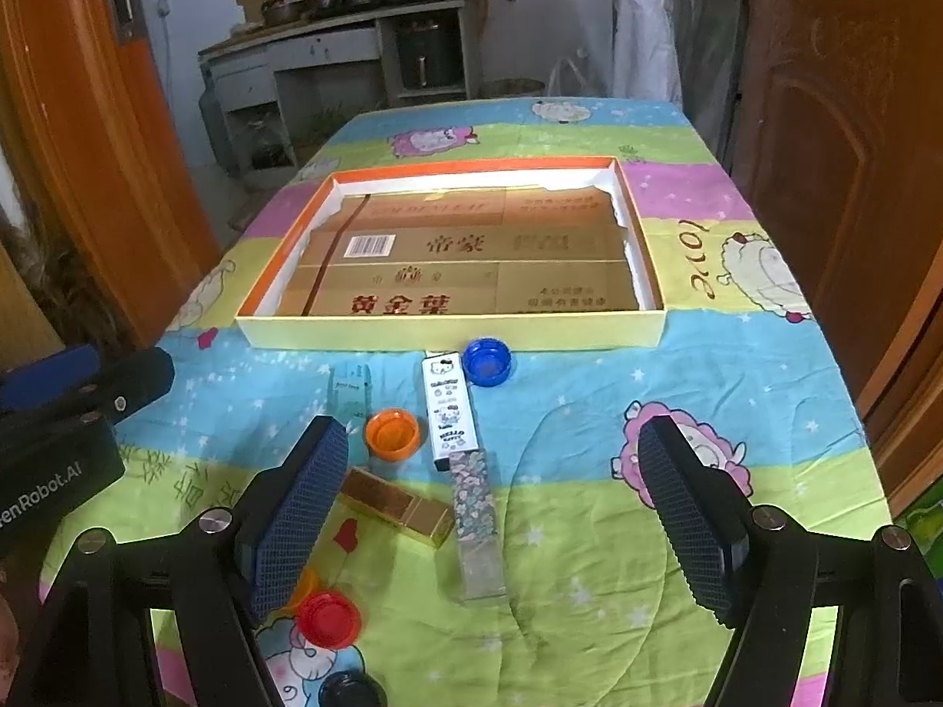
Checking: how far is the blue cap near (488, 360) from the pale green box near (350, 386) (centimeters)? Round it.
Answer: approx. 9cm
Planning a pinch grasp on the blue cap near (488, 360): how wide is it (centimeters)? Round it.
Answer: approx. 3cm
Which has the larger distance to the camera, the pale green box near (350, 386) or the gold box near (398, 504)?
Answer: the pale green box
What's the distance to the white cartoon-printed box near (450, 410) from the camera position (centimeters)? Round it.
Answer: approx. 27cm
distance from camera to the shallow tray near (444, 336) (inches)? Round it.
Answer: approx. 12in
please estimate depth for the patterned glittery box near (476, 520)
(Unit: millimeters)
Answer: approx. 205mm
